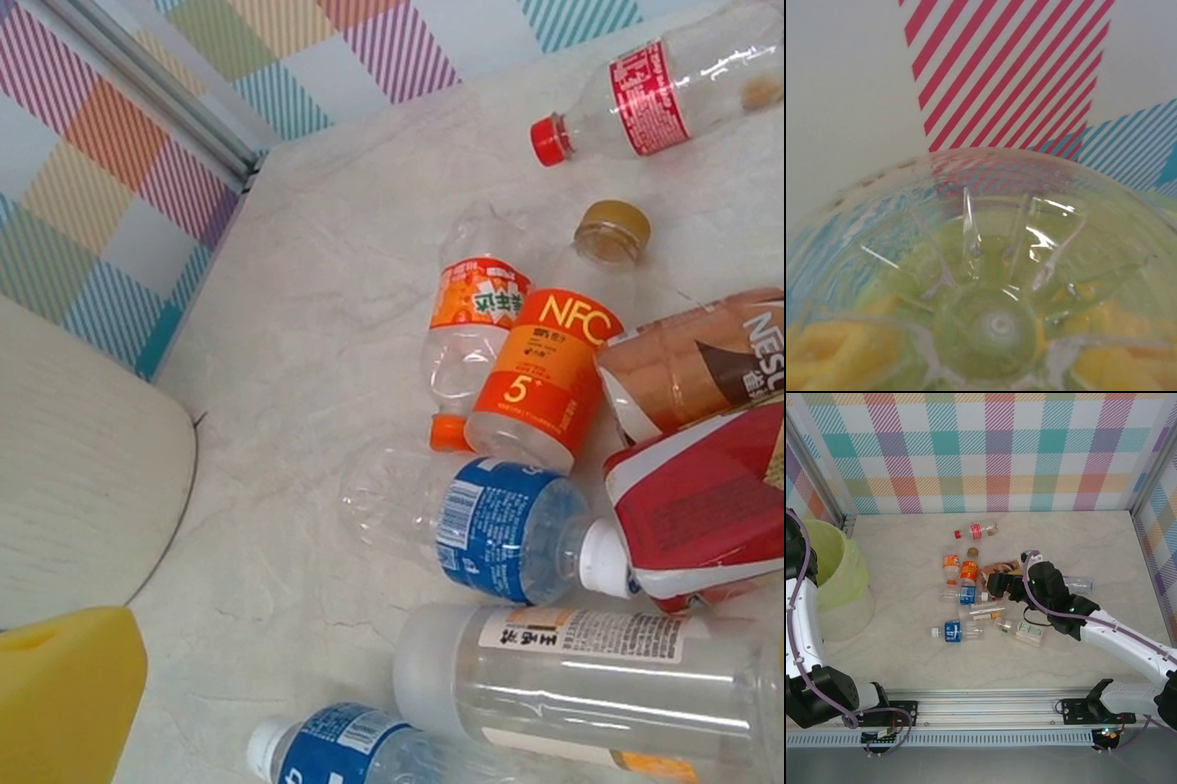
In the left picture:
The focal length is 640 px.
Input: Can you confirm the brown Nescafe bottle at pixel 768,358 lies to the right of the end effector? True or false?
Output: True
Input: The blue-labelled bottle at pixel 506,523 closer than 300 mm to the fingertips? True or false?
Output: True
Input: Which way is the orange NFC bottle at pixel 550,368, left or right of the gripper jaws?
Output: Right, judging by the image.
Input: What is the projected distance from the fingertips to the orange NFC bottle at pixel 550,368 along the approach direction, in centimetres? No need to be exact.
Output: 22 cm.
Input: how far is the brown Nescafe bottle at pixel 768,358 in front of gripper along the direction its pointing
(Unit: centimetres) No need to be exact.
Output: Roughly 17 cm ahead of the tips.
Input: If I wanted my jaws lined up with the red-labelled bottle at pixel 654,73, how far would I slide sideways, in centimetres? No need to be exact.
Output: 11 cm right, more or less.
